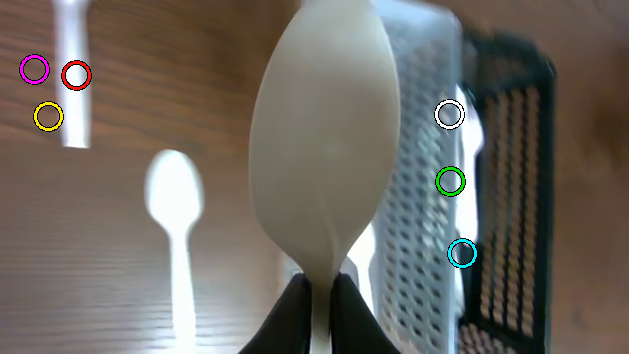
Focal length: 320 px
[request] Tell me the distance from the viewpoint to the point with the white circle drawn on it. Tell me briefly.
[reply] Estimated at 25.3 centimetres.
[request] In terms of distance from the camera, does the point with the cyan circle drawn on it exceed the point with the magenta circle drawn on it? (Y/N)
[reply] Y.
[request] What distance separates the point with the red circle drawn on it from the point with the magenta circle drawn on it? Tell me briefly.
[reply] Looks like 2.5 centimetres.
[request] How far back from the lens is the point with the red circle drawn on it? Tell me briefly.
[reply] Around 23.2 centimetres.
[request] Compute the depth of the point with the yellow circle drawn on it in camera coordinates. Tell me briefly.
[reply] The camera is 22.6 centimetres from the point with the yellow circle drawn on it.
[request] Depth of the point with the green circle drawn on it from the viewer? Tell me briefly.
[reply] It's about 25.3 centimetres away.
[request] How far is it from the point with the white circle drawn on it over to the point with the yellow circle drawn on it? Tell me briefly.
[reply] Somewhere around 29.8 centimetres.
